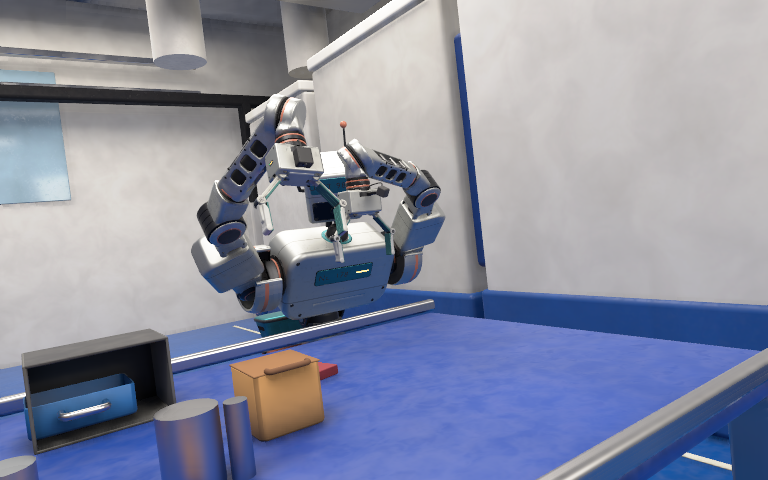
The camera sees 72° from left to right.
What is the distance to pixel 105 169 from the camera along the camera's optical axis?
6.466 m

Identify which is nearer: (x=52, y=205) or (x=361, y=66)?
(x=361, y=66)

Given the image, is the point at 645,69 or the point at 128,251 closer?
the point at 645,69

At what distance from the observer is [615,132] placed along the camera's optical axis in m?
2.594

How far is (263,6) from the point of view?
23.224ft

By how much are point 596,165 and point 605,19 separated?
702 mm

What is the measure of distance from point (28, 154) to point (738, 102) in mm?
6707

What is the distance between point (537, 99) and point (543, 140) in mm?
231

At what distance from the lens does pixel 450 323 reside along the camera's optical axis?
1354 millimetres

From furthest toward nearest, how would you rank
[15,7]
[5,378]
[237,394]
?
[15,7], [5,378], [237,394]

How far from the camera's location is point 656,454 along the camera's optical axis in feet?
1.907

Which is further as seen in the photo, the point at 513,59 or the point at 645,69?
the point at 513,59

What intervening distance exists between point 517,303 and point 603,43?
1502 millimetres

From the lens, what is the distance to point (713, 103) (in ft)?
7.303

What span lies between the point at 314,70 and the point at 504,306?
10.549 feet

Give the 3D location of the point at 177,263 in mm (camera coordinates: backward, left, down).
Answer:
(-6904, 2691, 306)

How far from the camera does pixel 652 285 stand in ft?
8.297

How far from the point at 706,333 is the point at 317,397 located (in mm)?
2195

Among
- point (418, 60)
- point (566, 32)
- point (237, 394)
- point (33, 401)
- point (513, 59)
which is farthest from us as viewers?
point (418, 60)

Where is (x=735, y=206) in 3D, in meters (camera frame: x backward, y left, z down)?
(-2.202, -1.461, -0.139)

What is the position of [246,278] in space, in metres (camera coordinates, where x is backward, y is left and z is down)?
(-1.470, 0.382, 0.107)

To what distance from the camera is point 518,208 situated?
314.2cm

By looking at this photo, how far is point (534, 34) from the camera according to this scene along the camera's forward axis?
2.913 m
